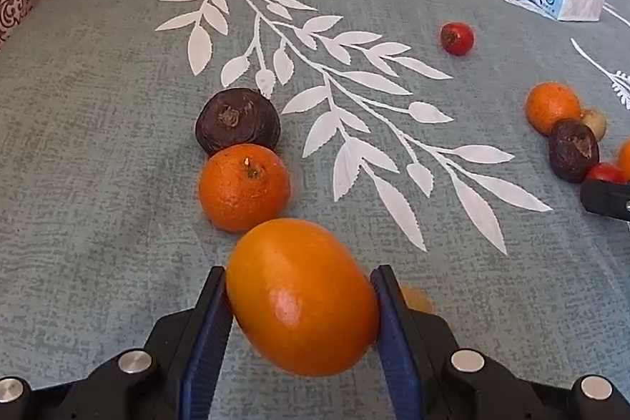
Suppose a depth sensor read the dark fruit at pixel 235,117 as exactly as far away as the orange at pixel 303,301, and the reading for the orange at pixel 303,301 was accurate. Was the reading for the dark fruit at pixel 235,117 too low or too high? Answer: too low
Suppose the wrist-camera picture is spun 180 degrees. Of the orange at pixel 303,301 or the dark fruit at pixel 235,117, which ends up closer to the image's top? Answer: the orange
